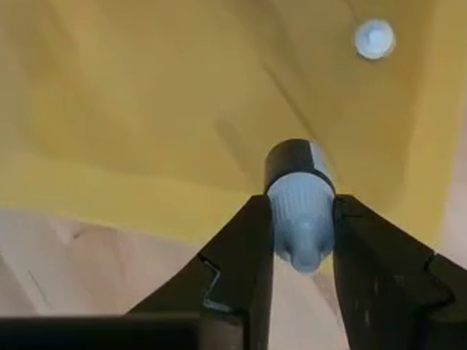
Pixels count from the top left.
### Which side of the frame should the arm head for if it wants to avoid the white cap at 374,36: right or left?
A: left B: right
A

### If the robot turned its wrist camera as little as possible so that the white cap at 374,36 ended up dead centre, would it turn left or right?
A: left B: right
B

